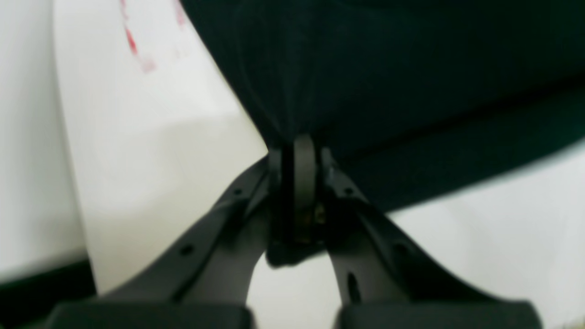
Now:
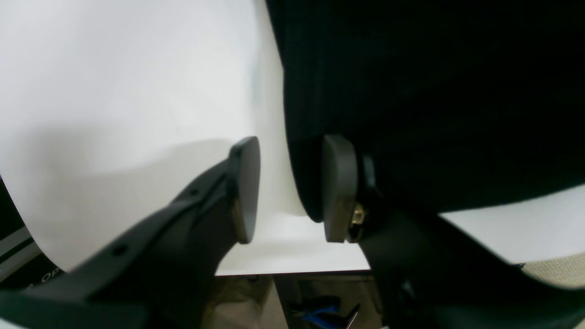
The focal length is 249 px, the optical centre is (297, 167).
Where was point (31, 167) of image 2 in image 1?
[123, 263]
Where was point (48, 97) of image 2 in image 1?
[148, 225]
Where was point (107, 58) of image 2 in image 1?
[186, 209]
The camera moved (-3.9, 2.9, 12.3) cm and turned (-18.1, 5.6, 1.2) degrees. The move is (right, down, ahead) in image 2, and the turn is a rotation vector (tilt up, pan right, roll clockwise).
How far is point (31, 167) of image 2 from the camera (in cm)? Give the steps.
Same point in image 1: (123, 263)
Lens distortion: too large to triangulate
Depth ≈ 19.9 cm
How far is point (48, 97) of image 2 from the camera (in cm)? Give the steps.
Same point in image 1: (148, 225)
Lens distortion: small
Corrected for the turn = (148, 225) rotated by (18.1, -5.6, -1.2) degrees = (118, 150)
Disparity in x = 118 − 48 = 70 px
Pixels from centre = 118 − 297 = -179 px
Depth = (focal length × move right − pixels from centre × move ahead) ÷ disparity = (249 × (-3.9) − (-179) × 12.3) ÷ 70 = (-971.1 − (-2201.7)) ÷ 70 = 1230.6 ÷ 70 = 17.6 cm
